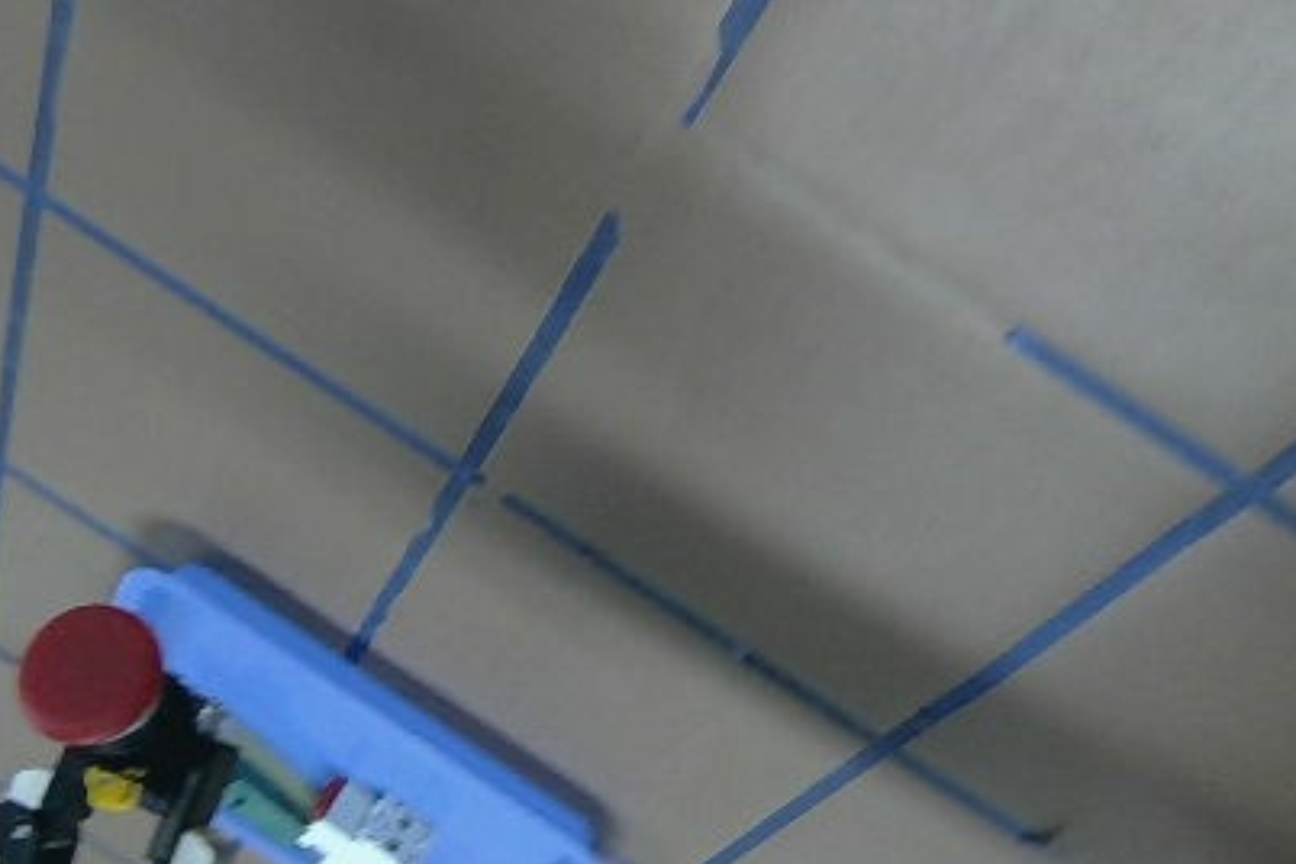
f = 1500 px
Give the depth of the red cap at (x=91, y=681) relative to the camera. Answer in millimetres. 478 millimetres
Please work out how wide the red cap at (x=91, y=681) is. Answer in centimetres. 4.7 centimetres
